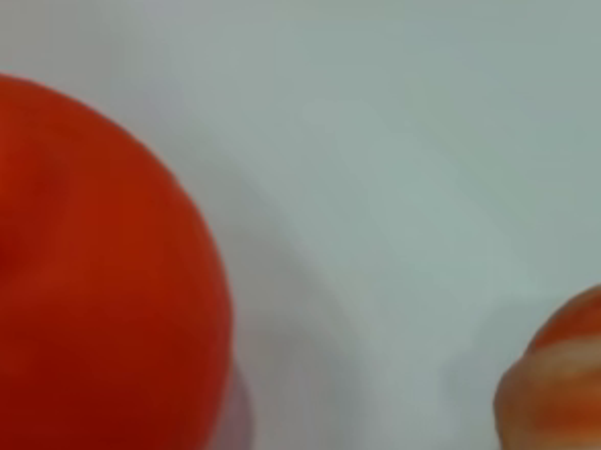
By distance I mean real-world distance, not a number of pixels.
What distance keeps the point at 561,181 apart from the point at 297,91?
6.3 cm

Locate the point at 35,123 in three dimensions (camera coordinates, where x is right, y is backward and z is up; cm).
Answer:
(-3.8, -18.6, 1.5)

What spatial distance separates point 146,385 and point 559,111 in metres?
0.133

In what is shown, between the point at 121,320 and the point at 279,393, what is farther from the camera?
the point at 279,393

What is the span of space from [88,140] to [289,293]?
0.219 feet

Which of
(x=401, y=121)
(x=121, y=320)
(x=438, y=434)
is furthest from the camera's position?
(x=401, y=121)

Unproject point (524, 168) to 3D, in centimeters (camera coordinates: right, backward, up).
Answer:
(4.9, -26.8, 1.2)

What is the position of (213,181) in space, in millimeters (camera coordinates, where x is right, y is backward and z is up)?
(-18, -263, 9)

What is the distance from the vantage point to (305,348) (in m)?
0.239

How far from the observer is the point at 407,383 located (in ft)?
0.770

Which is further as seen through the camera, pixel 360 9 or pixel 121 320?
pixel 360 9

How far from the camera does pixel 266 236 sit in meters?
0.255

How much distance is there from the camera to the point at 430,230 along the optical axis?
25.7 centimetres

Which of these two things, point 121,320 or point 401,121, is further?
point 401,121

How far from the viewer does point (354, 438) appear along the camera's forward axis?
8.96 inches

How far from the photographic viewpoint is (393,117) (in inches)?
10.86

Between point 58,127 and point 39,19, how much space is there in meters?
0.108

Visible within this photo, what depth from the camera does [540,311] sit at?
0.246 m

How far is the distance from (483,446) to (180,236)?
72 millimetres

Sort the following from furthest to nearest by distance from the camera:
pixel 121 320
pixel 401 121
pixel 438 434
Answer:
1. pixel 401 121
2. pixel 438 434
3. pixel 121 320

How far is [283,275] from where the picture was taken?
0.817ft

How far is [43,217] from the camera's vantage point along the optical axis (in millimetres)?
177

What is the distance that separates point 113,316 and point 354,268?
0.079m
